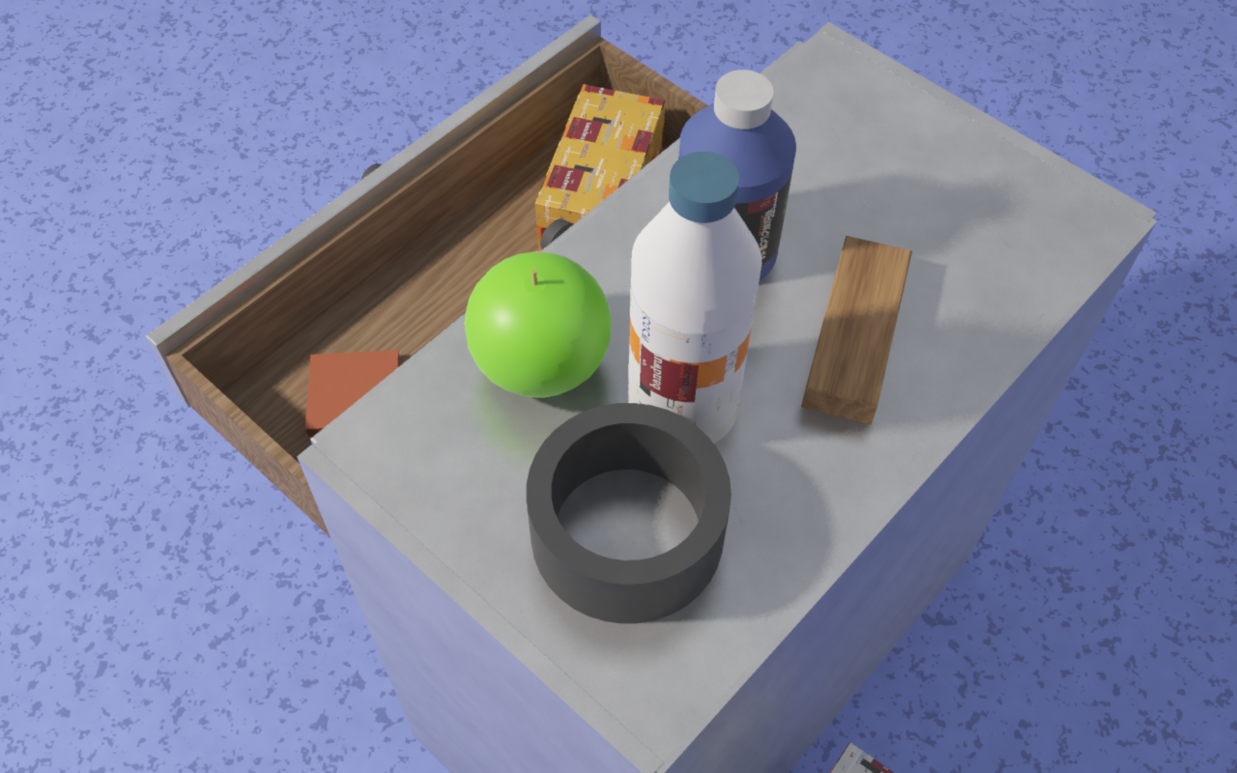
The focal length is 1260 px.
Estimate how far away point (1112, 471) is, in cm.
123.1
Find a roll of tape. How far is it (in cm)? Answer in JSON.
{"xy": [636, 449], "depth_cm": 65.7}
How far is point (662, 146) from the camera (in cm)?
102.7
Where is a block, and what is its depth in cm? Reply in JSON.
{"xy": [857, 330], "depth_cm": 70.1}
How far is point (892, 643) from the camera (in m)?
1.094
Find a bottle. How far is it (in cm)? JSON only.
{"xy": [694, 298], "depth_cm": 57.1}
